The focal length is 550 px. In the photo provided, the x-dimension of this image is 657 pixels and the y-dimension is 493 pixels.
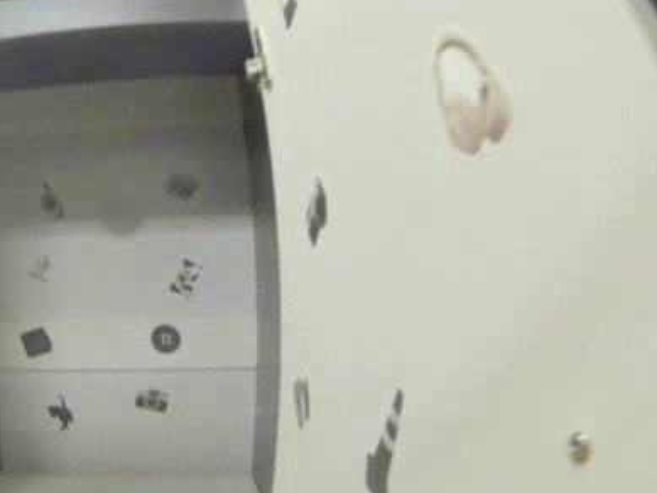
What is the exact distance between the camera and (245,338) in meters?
0.701

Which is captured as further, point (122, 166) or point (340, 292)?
point (122, 166)

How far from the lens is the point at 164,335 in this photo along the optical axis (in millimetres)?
675

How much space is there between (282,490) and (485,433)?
0.272m

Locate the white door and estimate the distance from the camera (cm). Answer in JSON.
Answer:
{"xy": [494, 365], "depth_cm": 17.7}

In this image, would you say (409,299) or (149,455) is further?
(149,455)

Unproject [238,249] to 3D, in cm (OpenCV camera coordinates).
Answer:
(-11.7, 0.4, 71.9)

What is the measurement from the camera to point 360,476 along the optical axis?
265 millimetres

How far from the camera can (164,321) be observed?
67.8 centimetres

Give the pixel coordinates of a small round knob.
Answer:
[580,444]

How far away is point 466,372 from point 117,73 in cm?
56.6

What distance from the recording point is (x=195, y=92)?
73.7cm

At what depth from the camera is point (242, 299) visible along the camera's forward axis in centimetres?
70.9

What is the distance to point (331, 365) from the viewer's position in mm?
322

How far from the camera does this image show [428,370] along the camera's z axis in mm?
219

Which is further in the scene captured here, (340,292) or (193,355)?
(193,355)

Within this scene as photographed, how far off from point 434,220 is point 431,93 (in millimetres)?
55

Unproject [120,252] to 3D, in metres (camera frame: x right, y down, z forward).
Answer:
(-0.266, 0.007, 0.678)

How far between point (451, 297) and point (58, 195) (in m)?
0.618
